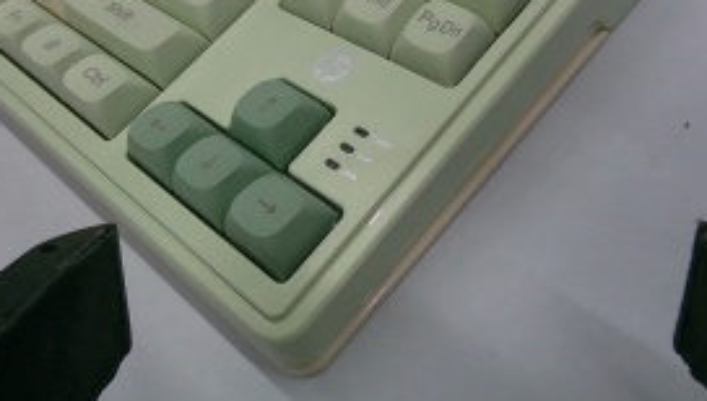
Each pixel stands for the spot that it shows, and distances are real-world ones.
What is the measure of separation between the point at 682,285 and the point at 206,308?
0.107m

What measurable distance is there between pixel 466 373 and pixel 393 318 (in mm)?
20

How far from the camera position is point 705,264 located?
0.079 meters

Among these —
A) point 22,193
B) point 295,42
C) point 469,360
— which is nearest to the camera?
point 469,360

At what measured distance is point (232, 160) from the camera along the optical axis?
0.122 metres

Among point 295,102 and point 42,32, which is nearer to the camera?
point 295,102

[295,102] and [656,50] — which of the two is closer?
[295,102]

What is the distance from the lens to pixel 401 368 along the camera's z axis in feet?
0.399

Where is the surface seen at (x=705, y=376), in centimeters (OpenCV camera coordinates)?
(5.1, 2.5, 8.1)

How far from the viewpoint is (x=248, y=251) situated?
0.376 ft

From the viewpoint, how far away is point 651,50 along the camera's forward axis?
0.508 ft

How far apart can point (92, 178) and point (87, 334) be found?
70mm

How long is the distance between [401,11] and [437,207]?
47mm

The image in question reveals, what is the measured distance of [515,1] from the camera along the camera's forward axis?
13.2cm

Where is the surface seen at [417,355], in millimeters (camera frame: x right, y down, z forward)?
(14, 33, 122)

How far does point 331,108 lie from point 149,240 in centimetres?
5.1

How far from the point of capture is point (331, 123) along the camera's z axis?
0.422 feet

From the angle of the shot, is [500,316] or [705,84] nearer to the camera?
[500,316]

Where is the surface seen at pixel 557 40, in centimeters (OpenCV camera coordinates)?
(4.8, -3.8, 13.4)

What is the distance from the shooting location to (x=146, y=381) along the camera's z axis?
13.0 centimetres

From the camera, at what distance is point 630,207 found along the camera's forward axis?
5.19 inches

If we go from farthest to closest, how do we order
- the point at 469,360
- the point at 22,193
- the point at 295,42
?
the point at 22,193
the point at 295,42
the point at 469,360

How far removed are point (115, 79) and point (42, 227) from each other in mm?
49
